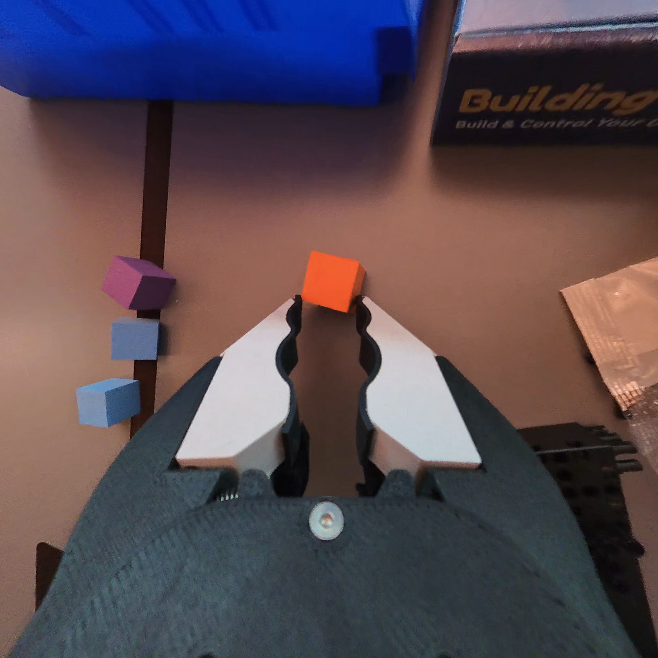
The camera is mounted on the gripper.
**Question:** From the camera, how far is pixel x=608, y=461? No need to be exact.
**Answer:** approx. 12cm

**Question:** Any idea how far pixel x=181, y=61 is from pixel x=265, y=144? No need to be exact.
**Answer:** approx. 5cm

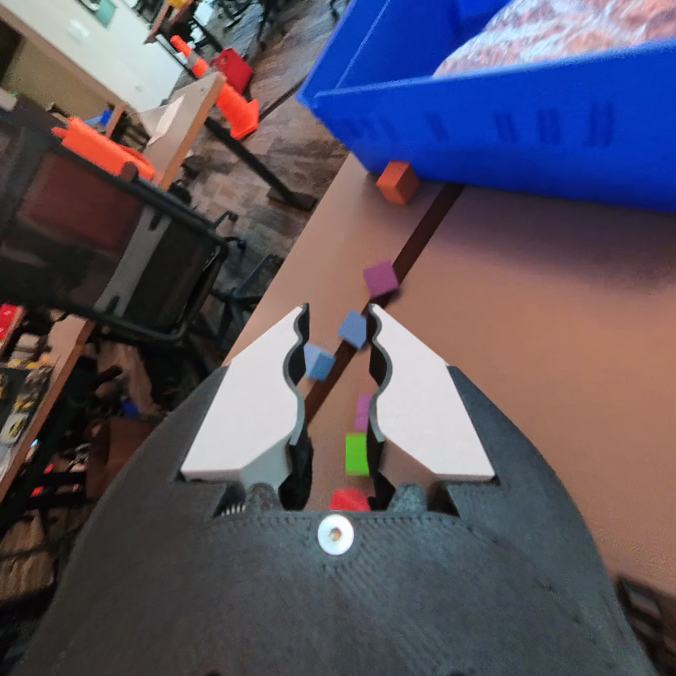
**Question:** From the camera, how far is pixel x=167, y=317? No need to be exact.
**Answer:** approx. 112cm

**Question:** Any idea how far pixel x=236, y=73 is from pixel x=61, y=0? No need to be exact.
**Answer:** approx. 490cm

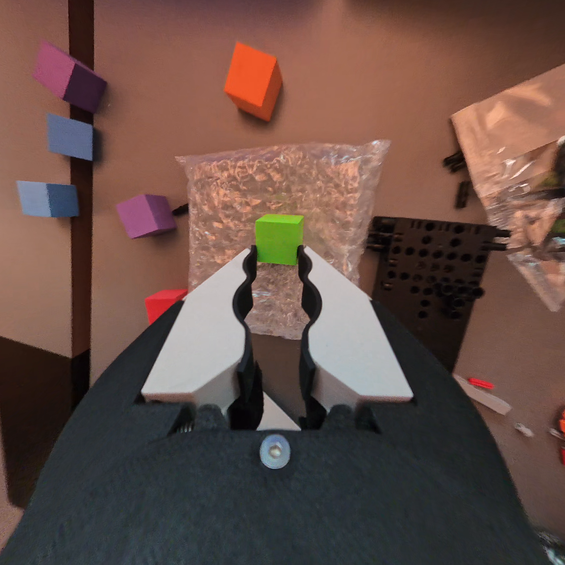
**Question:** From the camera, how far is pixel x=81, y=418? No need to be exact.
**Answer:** approx. 6cm

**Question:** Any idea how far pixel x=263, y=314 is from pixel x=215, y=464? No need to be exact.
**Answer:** approx. 13cm

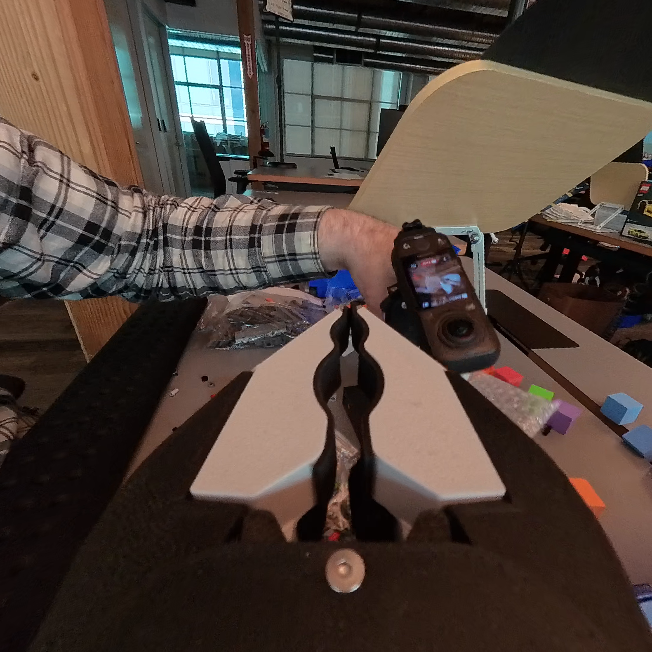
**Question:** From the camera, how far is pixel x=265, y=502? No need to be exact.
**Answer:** approx. 6cm

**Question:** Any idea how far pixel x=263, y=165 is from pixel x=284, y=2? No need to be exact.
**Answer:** approx. 102cm

